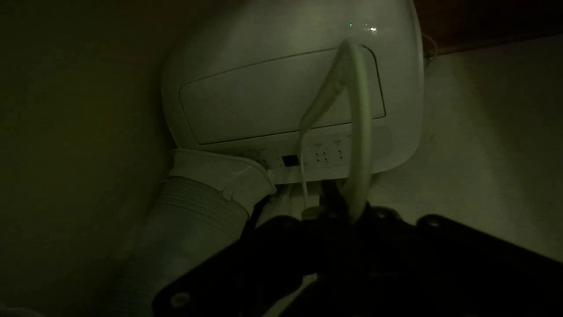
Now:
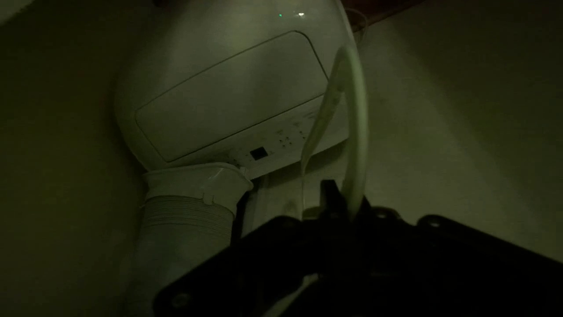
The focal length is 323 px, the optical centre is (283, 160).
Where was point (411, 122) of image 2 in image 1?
[459, 168]
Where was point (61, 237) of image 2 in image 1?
[78, 193]
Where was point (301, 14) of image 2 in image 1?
[372, 29]
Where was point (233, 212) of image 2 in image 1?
[249, 212]
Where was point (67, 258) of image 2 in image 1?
[77, 215]
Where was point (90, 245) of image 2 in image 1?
[103, 207]
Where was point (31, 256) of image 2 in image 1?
[44, 205]
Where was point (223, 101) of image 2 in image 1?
[269, 98]
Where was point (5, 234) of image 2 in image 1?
[25, 177]
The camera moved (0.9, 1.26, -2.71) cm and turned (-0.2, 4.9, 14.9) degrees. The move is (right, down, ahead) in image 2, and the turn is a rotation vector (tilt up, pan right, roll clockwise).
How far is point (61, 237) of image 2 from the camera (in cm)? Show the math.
In image 1: (78, 193)
Lens distortion: small
With the camera's turn undone = (78, 193) rotated by (0.2, -4.9, -14.9) degrees = (54, 252)
Disparity in y = 252 - 237 = 15 px
Pixels from centre = 252 - 160 = 92 px
Depth = (focal length * move down - pixels from centre * move ahead) / disparity = (323 * 1.26 - 92 * (-2.71)) / 15 = (406.98 - (-249.32)) / 15 = 656.3 / 15 = 43.8 cm
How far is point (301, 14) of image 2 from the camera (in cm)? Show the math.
In image 1: (372, 29)
Lens distortion: small
With the camera's turn undone = (372, 29) rotated by (0.2, -4.9, -14.9) degrees = (307, 15)
Disparity in x = 307 - 301 = 6 px, too small to triangulate
Depth by eye ~ 44.7 cm
